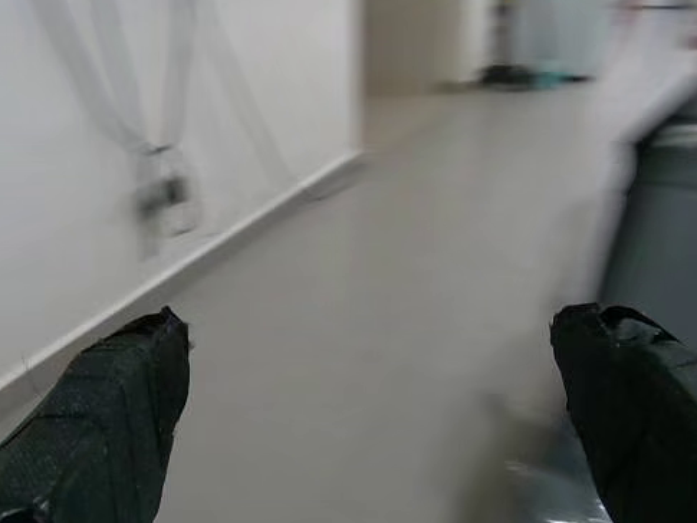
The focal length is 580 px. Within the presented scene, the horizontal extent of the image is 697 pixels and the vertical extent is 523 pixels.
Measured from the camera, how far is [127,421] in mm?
75

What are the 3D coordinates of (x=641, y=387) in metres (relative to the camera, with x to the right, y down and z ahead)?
(0.038, 0.017, 0.077)

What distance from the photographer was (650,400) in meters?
0.08

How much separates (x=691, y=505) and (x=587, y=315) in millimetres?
33

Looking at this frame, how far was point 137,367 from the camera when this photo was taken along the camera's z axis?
80mm

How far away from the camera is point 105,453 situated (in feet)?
0.22

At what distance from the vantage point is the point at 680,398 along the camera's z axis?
71mm

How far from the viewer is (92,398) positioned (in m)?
0.07

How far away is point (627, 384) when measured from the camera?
0.08m

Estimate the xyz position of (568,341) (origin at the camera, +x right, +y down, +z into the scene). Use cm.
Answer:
(3.7, 1.3, 9.9)

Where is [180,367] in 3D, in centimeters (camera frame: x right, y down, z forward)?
(-2.9, 1.8, 9.8)

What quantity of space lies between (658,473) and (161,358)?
0.07m

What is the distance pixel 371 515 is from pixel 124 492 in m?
0.93

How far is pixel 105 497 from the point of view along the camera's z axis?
0.07m

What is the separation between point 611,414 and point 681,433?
1.5 centimetres

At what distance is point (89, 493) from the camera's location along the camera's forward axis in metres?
0.06
